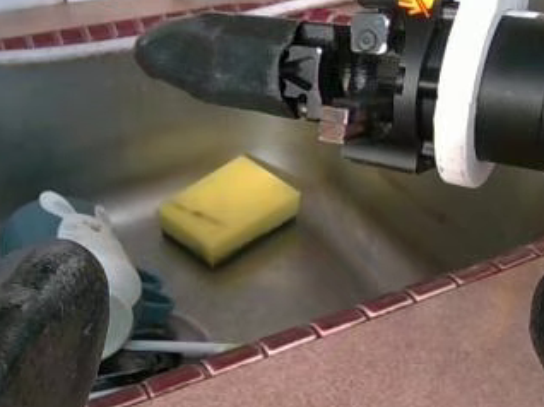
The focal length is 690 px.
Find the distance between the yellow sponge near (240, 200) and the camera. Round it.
54 cm
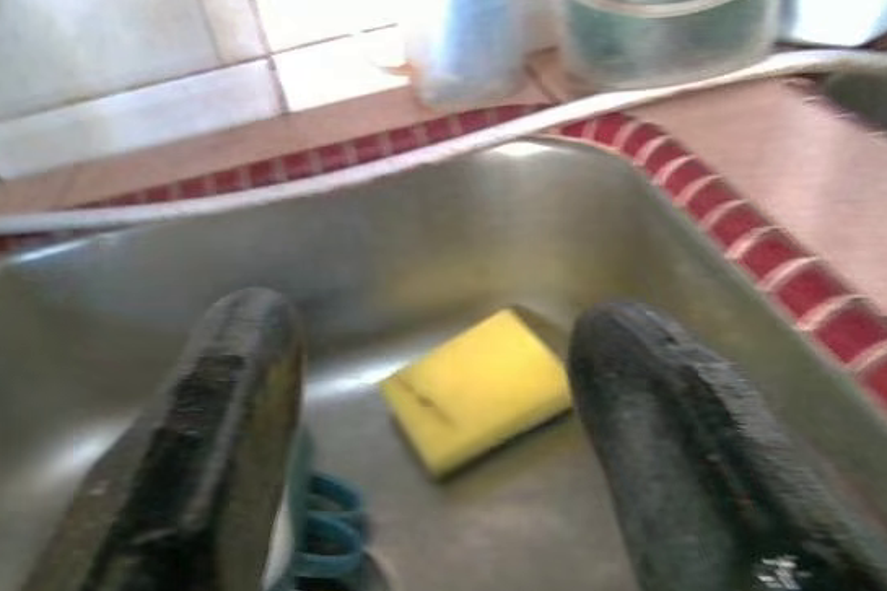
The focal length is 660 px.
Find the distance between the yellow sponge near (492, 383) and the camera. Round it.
37 cm
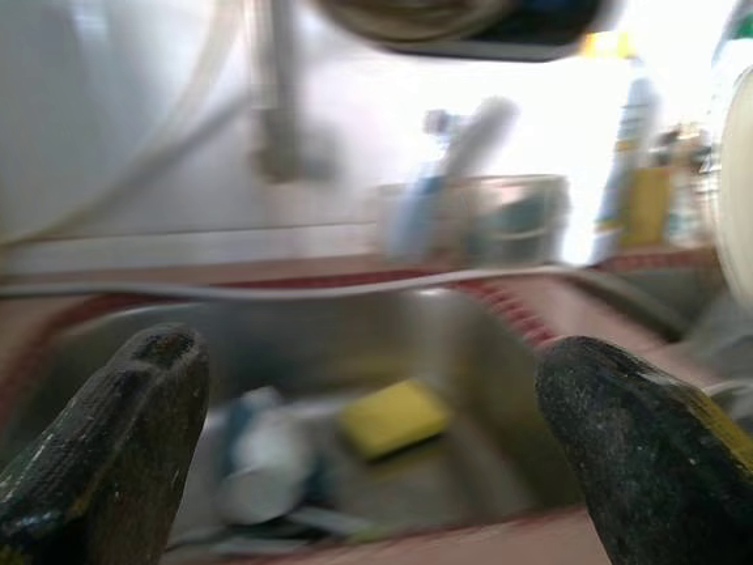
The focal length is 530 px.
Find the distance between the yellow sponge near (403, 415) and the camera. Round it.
54 cm
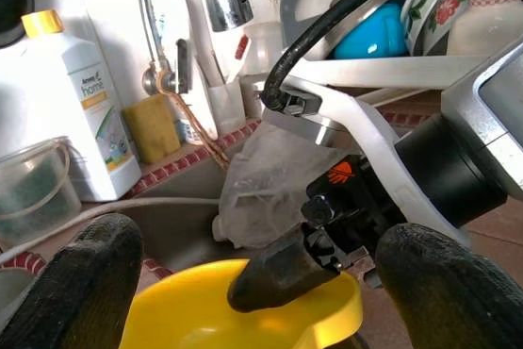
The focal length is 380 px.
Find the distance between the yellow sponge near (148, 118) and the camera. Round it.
58 cm
